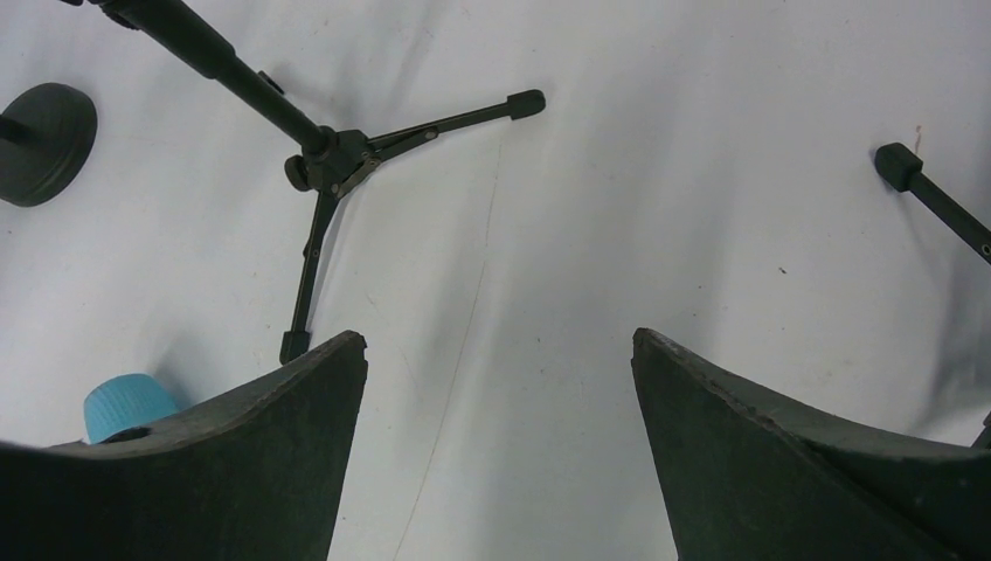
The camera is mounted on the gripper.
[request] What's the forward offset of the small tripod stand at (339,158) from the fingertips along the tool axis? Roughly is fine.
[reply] 153 millimeters
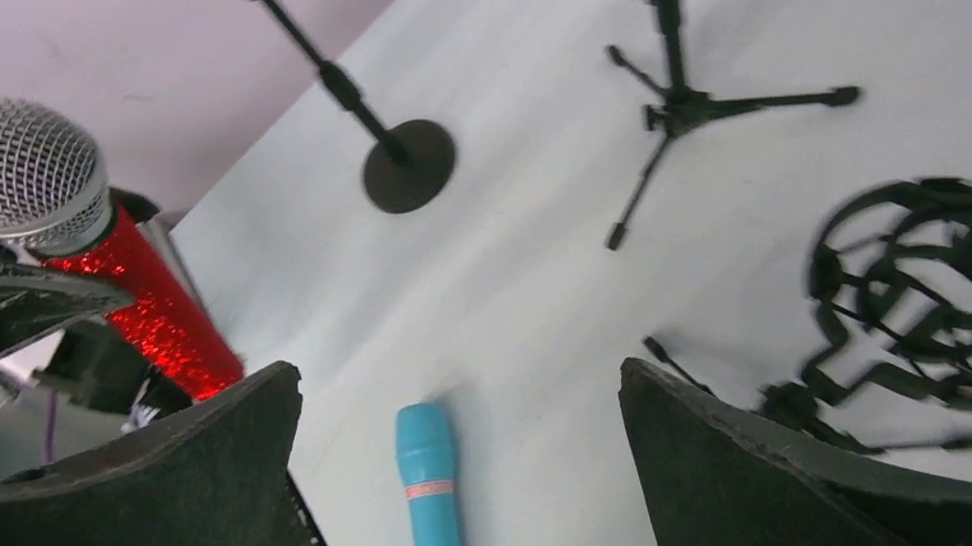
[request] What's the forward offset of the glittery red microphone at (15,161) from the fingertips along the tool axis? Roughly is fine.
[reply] 68 millimeters
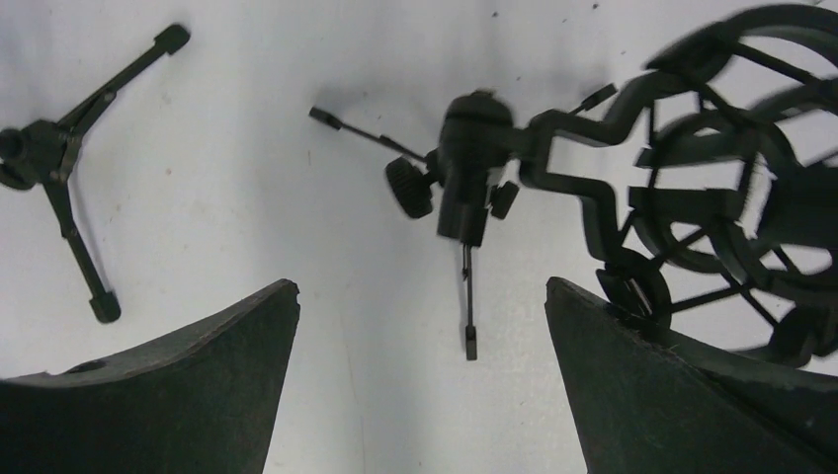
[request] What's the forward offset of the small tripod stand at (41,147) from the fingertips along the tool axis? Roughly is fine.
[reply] 136 millimeters
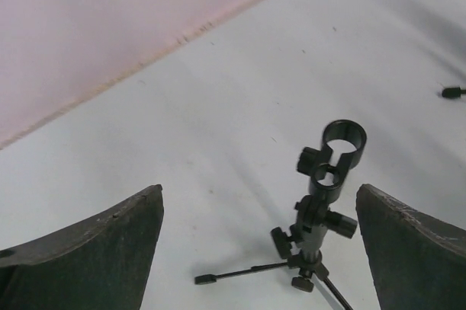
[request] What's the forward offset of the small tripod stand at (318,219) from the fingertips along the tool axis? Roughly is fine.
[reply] 10 millimeters
